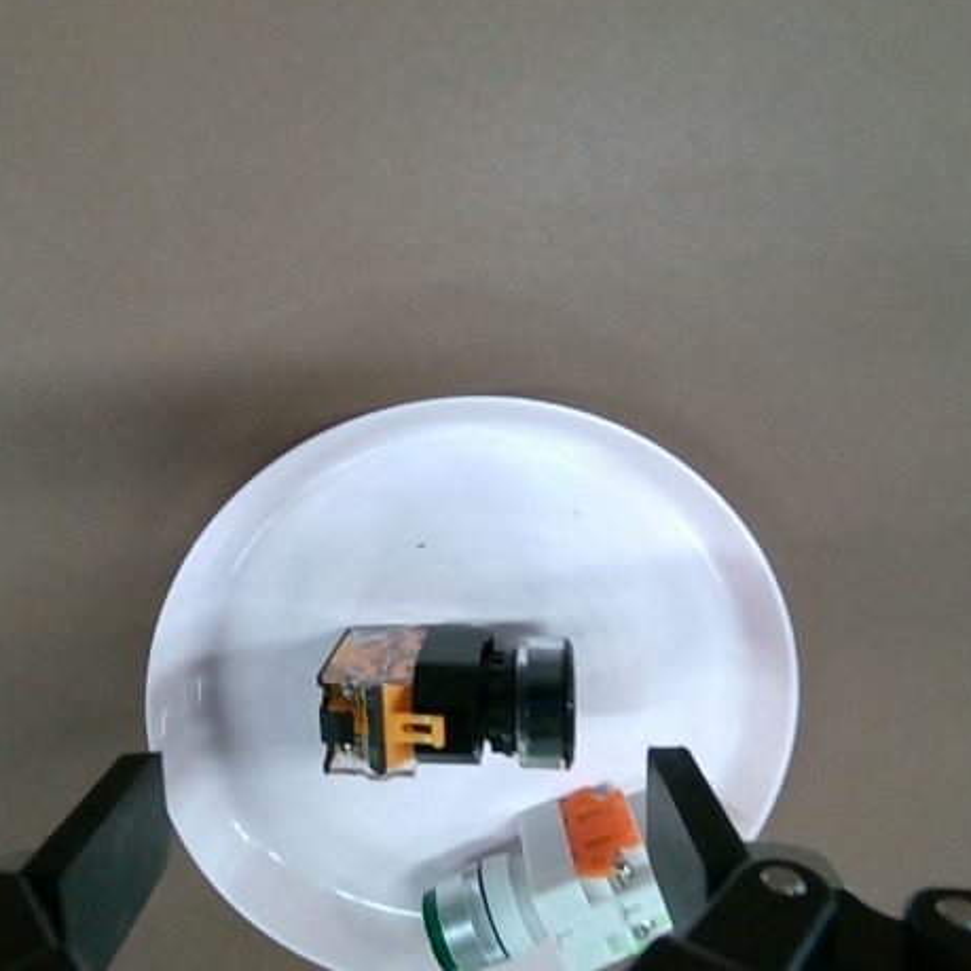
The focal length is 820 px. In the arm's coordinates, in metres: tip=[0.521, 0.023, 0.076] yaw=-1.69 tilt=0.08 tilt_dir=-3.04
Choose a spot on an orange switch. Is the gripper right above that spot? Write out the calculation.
Orange switch: at (445, 703)
Going straight down, the gripper lands at: (413, 650)
Gap right in the image ≈ 0.008 m
Gap up in the image ≈ -0.010 m
Image right, in the arm's axes = (cos(yaw), sin(yaw)) = (cos(-1.69), sin(-1.69)) = (-0.119, -0.993)
Image up, in the arm's axes = (-sin(yaw), cos(yaw)) = (0.993, -0.119)
Move = gap right * image right + gap up * image up = 0.008 * (-0.119, -0.993) + (-0.010) * (0.993, -0.119) = (-0.011, -0.007) m
Target = tip + move = (0.521, 0.023) + (-0.011, -0.007) = (0.510, 0.016) m
Length of the move = sqrt((-0.011)^2 + (-0.007)^2) = 0.013 m
Lined up (within 0.02 m)? 0.013 < 0.02, so yes
